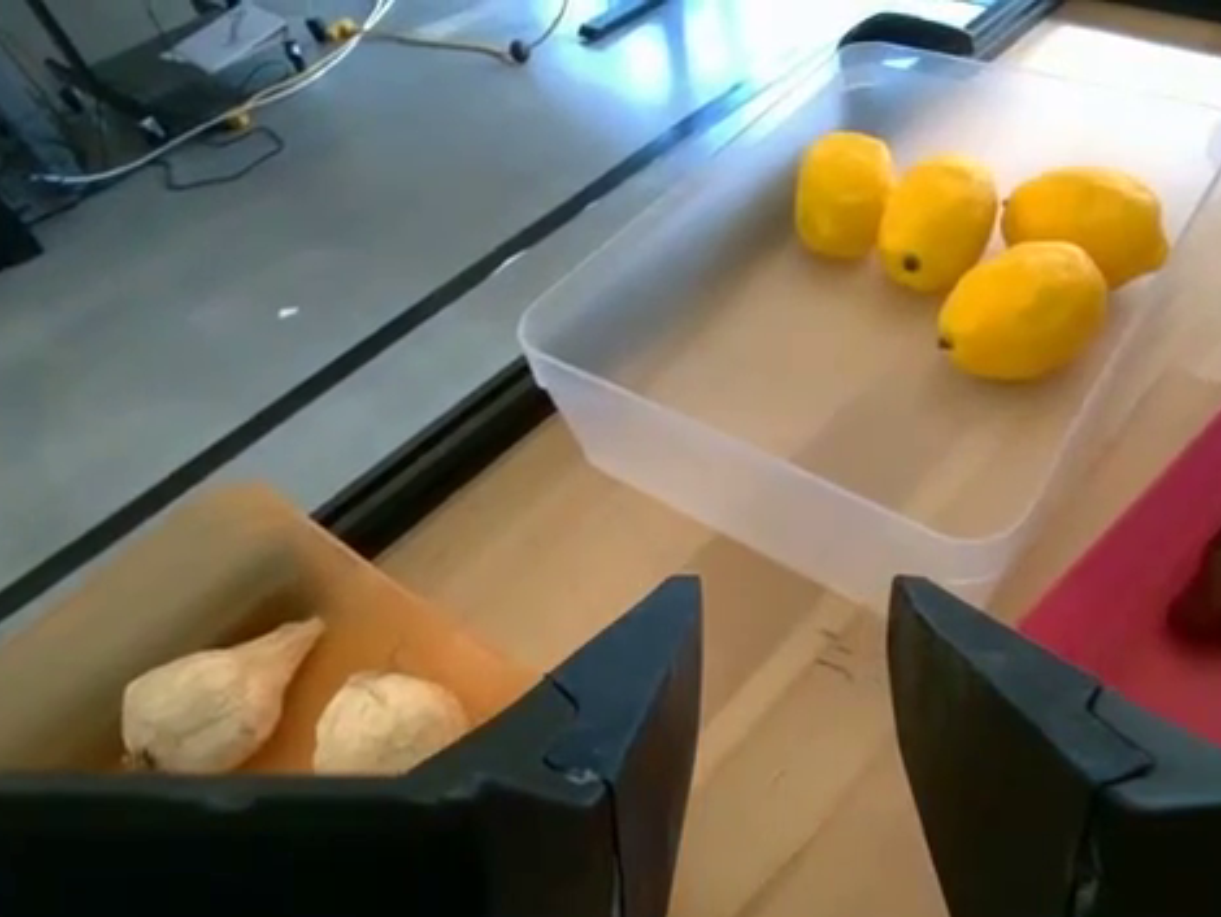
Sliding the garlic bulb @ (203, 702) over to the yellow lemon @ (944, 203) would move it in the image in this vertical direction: up.
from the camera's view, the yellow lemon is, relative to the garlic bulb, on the right.
